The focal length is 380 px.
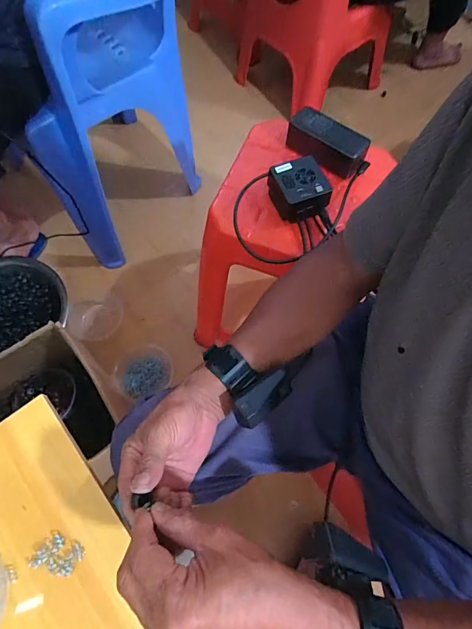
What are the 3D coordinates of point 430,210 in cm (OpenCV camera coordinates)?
(15.0, -8.0, 29.0)

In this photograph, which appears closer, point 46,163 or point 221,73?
point 46,163

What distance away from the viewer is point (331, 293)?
41.3 centimetres

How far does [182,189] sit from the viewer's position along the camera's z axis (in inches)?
46.29

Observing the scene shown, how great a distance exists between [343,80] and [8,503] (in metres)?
1.47

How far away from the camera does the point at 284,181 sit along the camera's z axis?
0.55m

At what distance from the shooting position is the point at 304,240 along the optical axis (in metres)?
0.56

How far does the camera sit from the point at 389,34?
1.21 m

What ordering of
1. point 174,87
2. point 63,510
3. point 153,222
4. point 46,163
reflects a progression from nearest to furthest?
point 63,510, point 46,163, point 174,87, point 153,222

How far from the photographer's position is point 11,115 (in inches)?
26.03

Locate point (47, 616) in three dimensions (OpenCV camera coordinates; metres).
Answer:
(-0.177, 0.284, 0.353)

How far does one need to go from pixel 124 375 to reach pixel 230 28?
1.10m

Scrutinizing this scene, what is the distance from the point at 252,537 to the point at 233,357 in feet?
1.93

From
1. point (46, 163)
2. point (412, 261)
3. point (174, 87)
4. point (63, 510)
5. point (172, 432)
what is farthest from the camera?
point (174, 87)

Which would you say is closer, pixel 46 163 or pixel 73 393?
pixel 46 163

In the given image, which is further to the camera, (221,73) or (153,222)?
(221,73)

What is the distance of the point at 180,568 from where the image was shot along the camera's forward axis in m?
0.24

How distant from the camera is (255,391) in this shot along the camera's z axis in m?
0.39

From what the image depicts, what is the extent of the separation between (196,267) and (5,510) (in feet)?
2.39

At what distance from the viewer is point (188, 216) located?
1097 mm

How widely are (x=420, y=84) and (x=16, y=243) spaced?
1335mm

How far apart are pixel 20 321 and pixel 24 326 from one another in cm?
1.4

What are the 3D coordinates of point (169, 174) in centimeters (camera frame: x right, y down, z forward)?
(-20.2, -42.9, 114.8)
